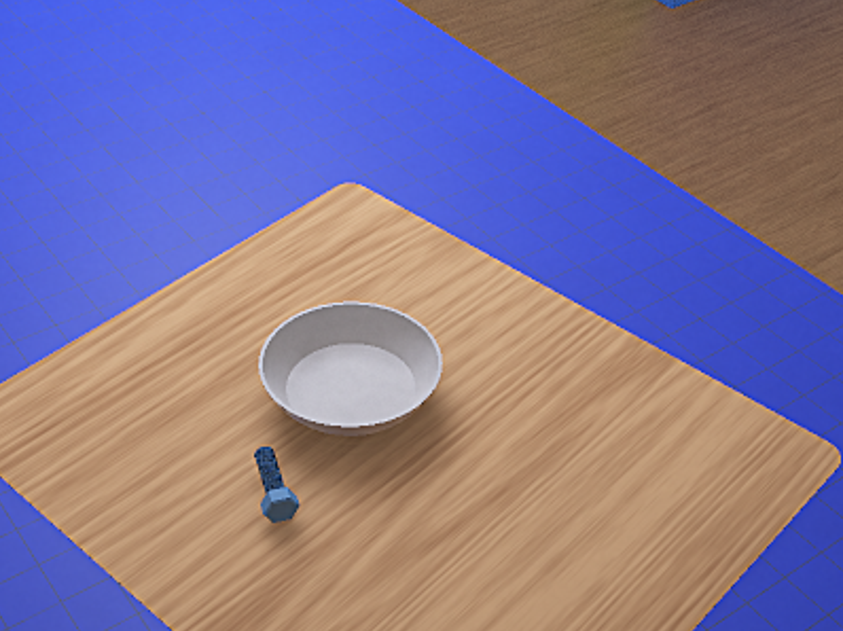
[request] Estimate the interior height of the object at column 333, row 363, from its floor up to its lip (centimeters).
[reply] 2.2 cm.
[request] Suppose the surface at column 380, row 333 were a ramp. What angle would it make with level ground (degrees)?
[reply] 53°.
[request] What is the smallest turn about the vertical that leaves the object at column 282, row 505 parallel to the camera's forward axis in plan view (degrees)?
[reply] 19°.
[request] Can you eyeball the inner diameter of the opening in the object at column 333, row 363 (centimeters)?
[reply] 11.0 cm.
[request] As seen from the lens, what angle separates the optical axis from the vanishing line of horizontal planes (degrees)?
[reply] 41°.
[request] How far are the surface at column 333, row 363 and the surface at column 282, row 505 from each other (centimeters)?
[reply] 13.1 cm.
